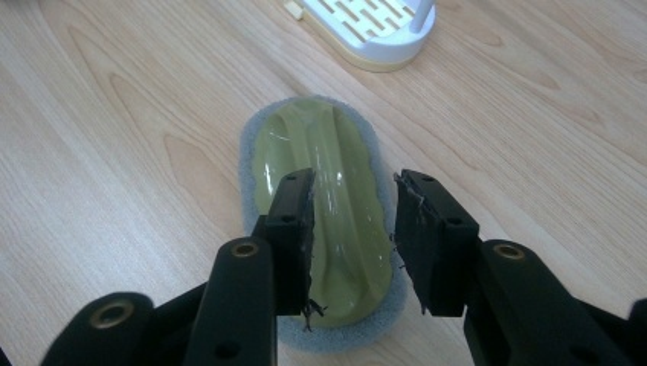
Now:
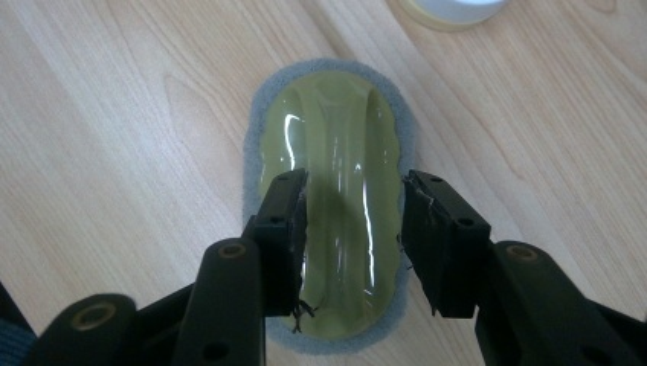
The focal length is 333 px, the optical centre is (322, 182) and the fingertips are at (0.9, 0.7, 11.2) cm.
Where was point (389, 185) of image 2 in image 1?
[367, 187]
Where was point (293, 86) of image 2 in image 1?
[274, 114]
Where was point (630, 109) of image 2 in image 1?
[540, 105]
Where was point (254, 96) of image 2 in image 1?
[241, 134]
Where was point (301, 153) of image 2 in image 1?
[288, 165]
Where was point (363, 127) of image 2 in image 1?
[336, 136]
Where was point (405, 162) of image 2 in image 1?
[374, 163]
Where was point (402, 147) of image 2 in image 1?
[369, 151]
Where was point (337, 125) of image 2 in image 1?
[316, 136]
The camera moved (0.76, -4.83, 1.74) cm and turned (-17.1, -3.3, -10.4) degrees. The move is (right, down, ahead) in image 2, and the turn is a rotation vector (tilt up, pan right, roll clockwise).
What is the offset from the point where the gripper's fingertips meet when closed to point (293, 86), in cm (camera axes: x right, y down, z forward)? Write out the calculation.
Same point in image 1: (274, 114)
Lens distortion: small
Without the rotation = (274, 114) rotated by (17.1, 3.3, 10.4) degrees = (313, -6)
Disparity in y = -6 - 86 = -92 px
Pixels from centre = -6 - 182 = -188 px
Depth = (focal length · move down - pixels from centre · move ahead) / disparity = (333 · (-4.83) - (-188) · 1.74) / (-92) = (-1608.39 - (-327.12)) / (-92) = -1281.27 / (-92) = 13.9 cm
Right of the camera = (x - centre x) · depth / focal length = (293 - 322) · 13.9 / 333 = -1.2 cm
Down from the camera = (y - centre y) · depth / focal length = (86 - 182) · 13.9 / 333 = -4.0 cm
From the fingertips = (right, down, depth) - fingertips = (-1.2, -4.0, 13.9) - (0.9, 0.7, 11.2) = (-2.1, -4.7, 2.7) cm
Between the fingers? no
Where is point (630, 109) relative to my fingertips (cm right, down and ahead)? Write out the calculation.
Same point in image 1: (540, 105)
Lens distortion: small
Without the rotation = (540, 105) rotated by (17.1, 3.3, 10.4) degrees = (616, 35)
Disparity in y = 35 - 109 = -74 px
Pixels from centre = 35 - 182 = -147 px
Depth = (focal length · move down - pixels from centre · move ahead) / disparity = (333 · (-4.83) - (-147) · 1.74) / (-74) = (-1608.39 - (-255.78)) / (-74) = -1352.61 / (-74) = 18.3 cm
Right of the camera ≈ 17.1 cm
Down from the camera ≈ -4.1 cm
From the fingertips = (right, down, depth) - fingertips = (17.1, -4.1, 18.3) - (0.9, 0.7, 11.2) = (16.2, -4.8, 7.1) cm
Between the fingers? no
